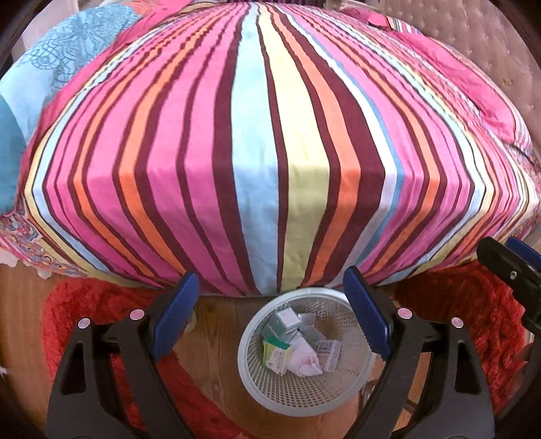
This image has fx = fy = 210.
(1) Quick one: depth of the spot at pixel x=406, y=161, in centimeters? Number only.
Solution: 14.7
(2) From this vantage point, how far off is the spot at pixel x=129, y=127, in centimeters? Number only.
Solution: 14.4
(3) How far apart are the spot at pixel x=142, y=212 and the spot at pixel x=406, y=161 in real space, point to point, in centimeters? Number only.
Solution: 22.8
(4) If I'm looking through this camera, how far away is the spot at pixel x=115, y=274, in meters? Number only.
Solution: 0.259
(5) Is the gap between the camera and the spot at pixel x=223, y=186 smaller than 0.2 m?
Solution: Yep.
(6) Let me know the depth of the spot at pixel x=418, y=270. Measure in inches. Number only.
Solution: 12.5
